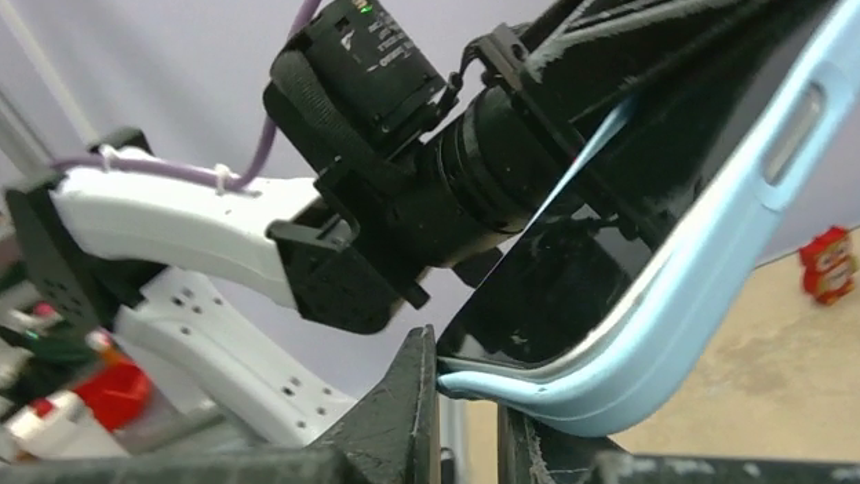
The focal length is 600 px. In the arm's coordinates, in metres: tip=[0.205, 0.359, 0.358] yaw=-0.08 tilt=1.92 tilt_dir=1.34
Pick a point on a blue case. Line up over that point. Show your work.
Blue case: at (591, 401)
Going straight down, the gripper lands: below the image
Error right in the image ≈ 0.030 m
Error up in the image ≈ -0.062 m (measured parallel to the ground, though from here the point appears above the landing spot)
Image right, in the arm's axes = (cos(yaw), sin(yaw)) = (cos(-0.08), sin(-0.08)) = (0.997, -0.080)
Image up, in the arm's axes = (-sin(yaw), cos(yaw)) = (0.080, 0.997)
Move = error right × image right + error up × image up = 0.030 × (0.997, -0.080) + (-0.062) × (0.080, 0.997) = (0.025, -0.064) m
Goal = tip + move = (0.205, 0.359) + (0.025, -0.064) = (0.230, 0.295) m
Distance to move = √(0.025² + (-0.064)²) = 0.069 m
Lined up to begin with (within 0.02 m)? 0.069 ≥ 0.02, so no
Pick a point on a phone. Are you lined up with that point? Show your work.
Phone: at (600, 266)
Going straight down, the gripper lands: below the image
Error right in the image ≈ 0.038 m
Error up in the image ≈ -0.001 m
Image right, in the arm's axes = (cos(yaw), sin(yaw)) = (cos(-0.08), sin(-0.08)) = (0.997, -0.080)
Image up, in the arm's axes = (-sin(yaw), cos(yaw)) = (0.080, 0.997)
Move = error right × image right + error up × image up = 0.038 × (0.997, -0.080) + (-0.001) × (0.080, 0.997) = (0.038, -0.004) m
Goal = tip + move = (0.205, 0.359) + (0.038, -0.004) = (0.243, 0.355) m
Distance to move = √(0.038² + (-0.004)²) = 0.038 m
Lined up (within 0.02 m)? 0.038 ≥ 0.02, so no
